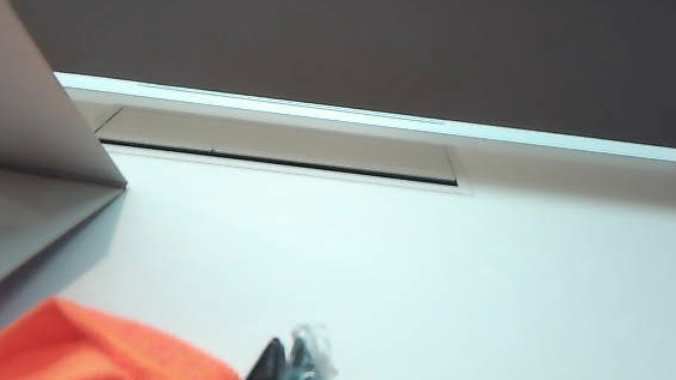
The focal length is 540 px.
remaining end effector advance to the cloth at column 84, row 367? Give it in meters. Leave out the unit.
0.081
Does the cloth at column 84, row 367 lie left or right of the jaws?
left
